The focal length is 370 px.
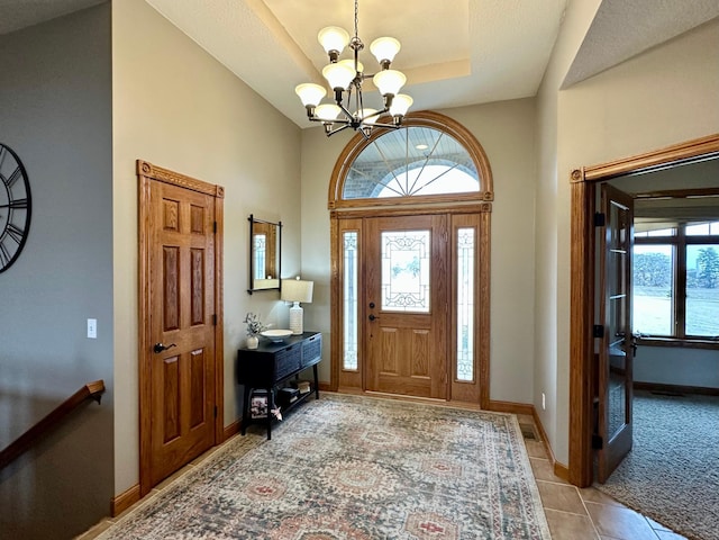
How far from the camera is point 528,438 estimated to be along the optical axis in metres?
3.33

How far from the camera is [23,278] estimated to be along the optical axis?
8.33 ft

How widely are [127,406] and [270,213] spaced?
7.43 ft

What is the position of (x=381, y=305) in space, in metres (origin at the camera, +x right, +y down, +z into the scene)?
(0.26, 0.42, 4.40)

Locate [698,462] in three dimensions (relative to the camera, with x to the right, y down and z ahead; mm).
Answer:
(2657, 1512, 2916)

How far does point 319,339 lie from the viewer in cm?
425

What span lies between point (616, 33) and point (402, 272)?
280cm

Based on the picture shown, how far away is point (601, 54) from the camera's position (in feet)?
7.38

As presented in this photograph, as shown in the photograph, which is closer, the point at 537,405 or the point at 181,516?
the point at 181,516

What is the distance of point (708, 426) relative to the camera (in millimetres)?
3594

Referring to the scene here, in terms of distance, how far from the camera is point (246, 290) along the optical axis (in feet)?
11.8

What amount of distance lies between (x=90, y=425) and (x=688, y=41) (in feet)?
13.6

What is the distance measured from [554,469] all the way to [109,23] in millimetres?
4239

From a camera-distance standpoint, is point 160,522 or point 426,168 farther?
point 426,168

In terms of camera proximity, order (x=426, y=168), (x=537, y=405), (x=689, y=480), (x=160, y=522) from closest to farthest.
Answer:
(x=160, y=522)
(x=689, y=480)
(x=537, y=405)
(x=426, y=168)

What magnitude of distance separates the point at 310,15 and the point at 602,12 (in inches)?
78.9

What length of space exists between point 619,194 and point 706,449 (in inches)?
91.1

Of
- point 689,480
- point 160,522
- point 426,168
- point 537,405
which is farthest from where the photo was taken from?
point 426,168

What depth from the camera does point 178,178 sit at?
2.77m

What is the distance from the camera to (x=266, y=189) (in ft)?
13.0

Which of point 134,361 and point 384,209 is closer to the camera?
point 134,361

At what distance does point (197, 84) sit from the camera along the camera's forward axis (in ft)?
9.76

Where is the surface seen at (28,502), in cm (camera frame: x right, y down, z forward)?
(-232, 163, 261)
